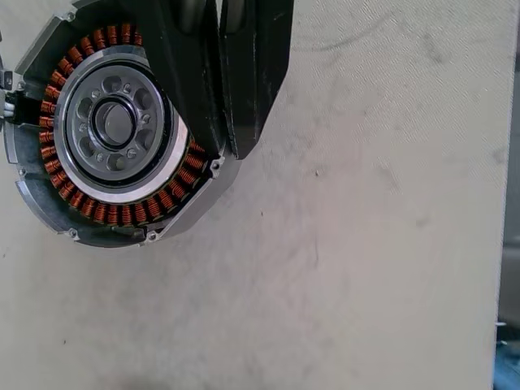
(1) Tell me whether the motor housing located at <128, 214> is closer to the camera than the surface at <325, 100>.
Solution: yep
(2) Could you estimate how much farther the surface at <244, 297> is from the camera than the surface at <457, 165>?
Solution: roughly 0.029 meters
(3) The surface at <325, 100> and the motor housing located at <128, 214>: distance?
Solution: roughly 0.101 meters
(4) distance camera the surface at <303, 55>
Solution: roughly 0.152 meters
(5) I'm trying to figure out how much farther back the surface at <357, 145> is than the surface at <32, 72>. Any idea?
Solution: roughly 0.043 meters
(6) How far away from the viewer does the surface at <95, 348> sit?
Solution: roughly 0.195 meters
